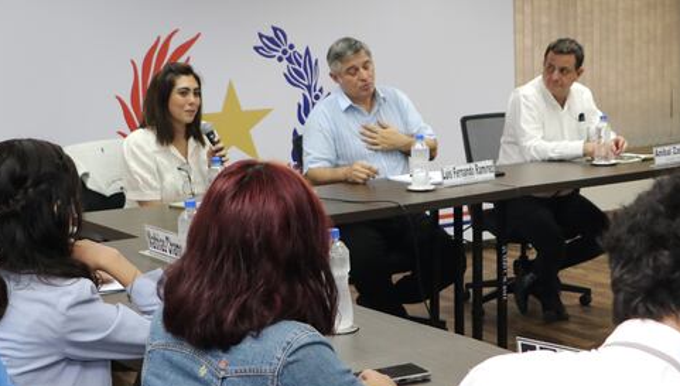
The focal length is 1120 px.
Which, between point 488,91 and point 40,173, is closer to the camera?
point 40,173

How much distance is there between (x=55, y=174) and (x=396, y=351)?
73 cm

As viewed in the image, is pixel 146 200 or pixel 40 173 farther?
pixel 146 200

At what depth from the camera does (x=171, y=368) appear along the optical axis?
1615 mm

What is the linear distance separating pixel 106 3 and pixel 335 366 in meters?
4.26

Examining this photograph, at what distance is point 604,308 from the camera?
5362 millimetres

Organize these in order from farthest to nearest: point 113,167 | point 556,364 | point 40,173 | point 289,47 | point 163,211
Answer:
point 289,47 > point 113,167 > point 163,211 > point 40,173 > point 556,364

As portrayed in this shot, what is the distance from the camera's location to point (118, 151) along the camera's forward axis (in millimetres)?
4814

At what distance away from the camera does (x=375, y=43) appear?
6.28m

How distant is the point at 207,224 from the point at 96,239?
2265mm

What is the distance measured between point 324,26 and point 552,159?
5.65ft

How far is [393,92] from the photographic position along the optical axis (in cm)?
477

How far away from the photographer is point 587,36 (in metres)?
7.35

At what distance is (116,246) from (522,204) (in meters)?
2.18

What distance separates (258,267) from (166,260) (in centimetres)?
158

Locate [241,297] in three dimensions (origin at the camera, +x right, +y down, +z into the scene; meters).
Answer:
(-0.14, 0.15, 1.58)

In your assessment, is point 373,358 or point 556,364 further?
point 373,358

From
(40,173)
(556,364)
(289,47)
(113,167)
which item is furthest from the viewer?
(289,47)

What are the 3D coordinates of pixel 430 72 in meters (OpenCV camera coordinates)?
(0.52, -0.69, 6.47)

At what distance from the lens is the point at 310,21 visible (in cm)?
609

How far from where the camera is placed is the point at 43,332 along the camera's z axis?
2.05 m

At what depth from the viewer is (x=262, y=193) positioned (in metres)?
1.61

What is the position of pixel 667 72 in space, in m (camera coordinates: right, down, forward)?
(2.31, -0.85, 7.86)
